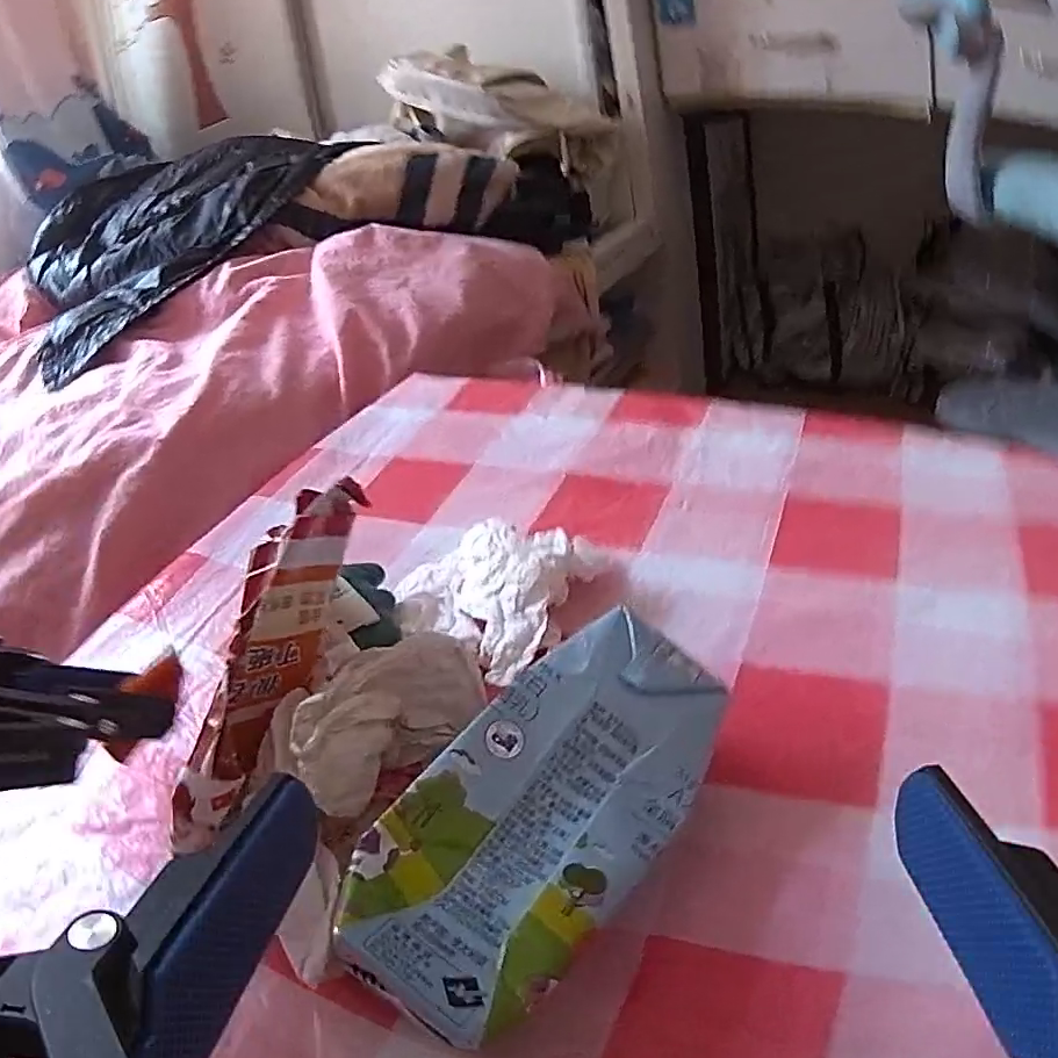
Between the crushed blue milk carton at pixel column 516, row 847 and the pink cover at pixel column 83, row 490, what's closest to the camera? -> the crushed blue milk carton
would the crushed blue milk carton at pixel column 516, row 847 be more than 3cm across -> yes
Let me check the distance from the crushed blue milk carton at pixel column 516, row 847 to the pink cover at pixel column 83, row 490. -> about 376mm
